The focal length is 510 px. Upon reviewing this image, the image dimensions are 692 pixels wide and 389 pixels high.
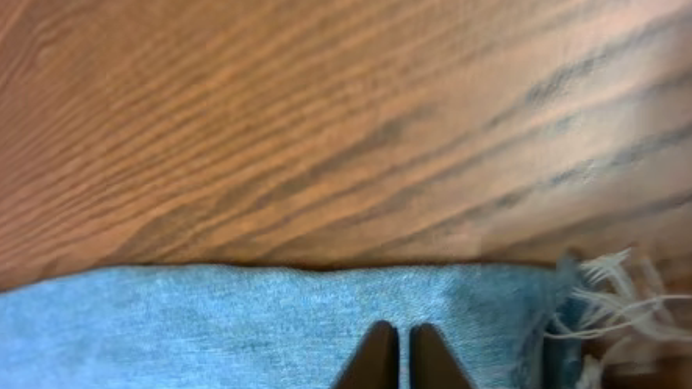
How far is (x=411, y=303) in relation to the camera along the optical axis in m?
0.128

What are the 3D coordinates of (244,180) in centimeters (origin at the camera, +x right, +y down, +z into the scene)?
(-3.1, -0.5, 16.1)

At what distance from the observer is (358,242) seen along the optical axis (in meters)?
0.138

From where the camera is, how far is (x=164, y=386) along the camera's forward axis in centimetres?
19.8

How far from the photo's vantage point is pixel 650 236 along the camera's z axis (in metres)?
0.094

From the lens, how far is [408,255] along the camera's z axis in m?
0.130

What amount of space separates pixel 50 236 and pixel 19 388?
9.4 cm

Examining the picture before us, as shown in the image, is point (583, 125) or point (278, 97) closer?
point (583, 125)

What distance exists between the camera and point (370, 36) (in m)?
0.124

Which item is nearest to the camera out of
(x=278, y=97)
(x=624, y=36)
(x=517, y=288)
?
(x=624, y=36)

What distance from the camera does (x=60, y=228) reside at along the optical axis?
0.238 meters

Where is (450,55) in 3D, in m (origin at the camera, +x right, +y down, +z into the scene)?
(0.024, -0.032, 0.112)

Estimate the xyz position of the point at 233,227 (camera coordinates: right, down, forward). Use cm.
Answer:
(-3.5, 1.0, 16.8)

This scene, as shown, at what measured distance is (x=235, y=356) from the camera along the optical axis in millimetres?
170

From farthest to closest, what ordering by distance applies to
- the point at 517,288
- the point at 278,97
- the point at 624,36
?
the point at 278,97, the point at 517,288, the point at 624,36

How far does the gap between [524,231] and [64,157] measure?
19.5 centimetres

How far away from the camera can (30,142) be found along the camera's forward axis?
0.239m

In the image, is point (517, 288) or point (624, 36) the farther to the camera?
point (517, 288)

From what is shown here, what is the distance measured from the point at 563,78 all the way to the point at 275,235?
0.095 m

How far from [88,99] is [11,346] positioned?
14.8 cm

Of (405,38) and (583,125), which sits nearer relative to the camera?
(583,125)

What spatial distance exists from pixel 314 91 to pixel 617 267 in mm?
86

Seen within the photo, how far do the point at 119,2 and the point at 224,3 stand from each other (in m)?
0.053
